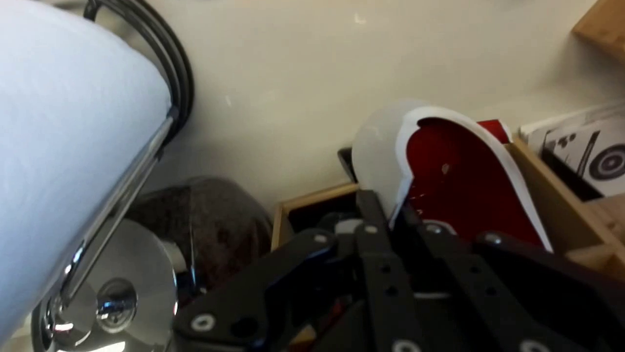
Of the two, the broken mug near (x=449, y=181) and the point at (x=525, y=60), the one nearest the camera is the broken mug near (x=449, y=181).
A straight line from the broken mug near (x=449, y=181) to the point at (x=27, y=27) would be 10 inches long.
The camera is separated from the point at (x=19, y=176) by 6 inches.
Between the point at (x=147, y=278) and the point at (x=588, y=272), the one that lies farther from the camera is the point at (x=147, y=278).
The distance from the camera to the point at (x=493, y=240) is 5 inches.
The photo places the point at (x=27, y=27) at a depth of 8 inches.
